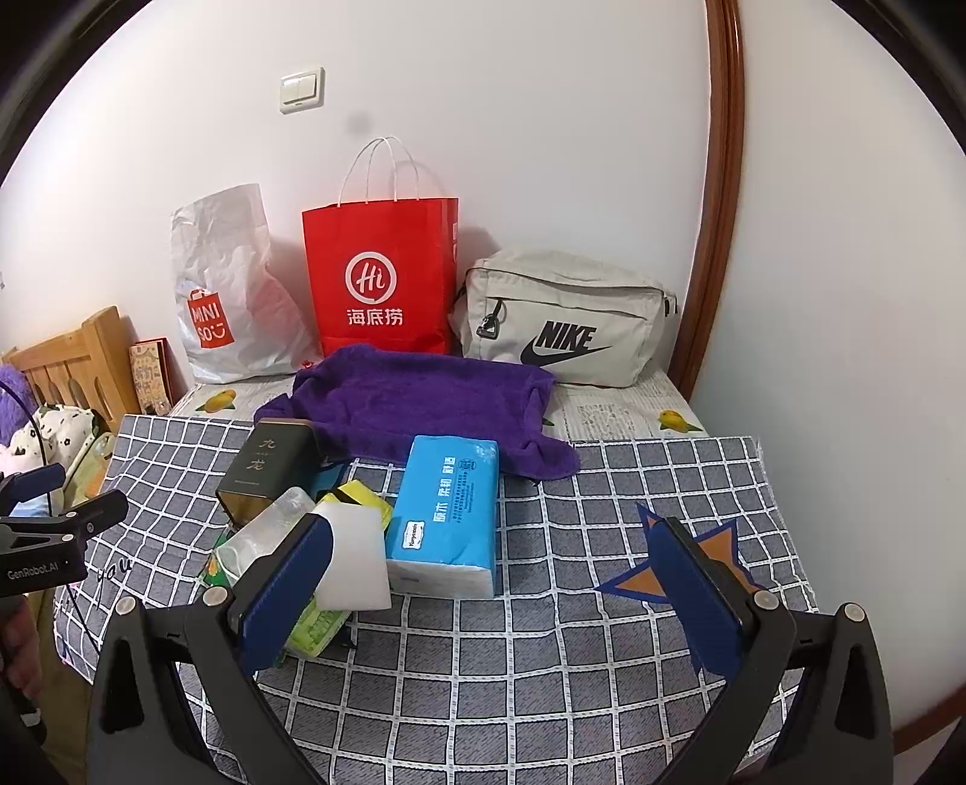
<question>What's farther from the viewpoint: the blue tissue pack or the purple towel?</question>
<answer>the purple towel</answer>
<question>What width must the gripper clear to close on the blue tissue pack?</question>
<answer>0.087 m</answer>
